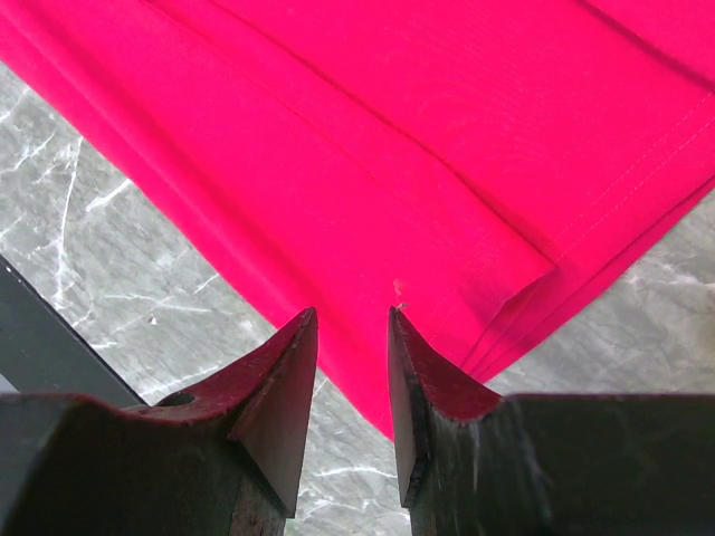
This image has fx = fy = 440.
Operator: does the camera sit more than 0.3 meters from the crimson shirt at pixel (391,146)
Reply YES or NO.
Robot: NO
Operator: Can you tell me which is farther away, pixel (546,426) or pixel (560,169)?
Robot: pixel (560,169)
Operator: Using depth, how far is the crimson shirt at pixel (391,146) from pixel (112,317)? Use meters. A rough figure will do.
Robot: 0.24
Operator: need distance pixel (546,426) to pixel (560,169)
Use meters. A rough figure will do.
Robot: 0.16
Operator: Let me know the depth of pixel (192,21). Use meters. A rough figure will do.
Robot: 0.21
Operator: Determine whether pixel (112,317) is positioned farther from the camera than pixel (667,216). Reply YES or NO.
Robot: YES
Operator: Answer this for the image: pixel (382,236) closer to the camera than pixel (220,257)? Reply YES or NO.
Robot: YES
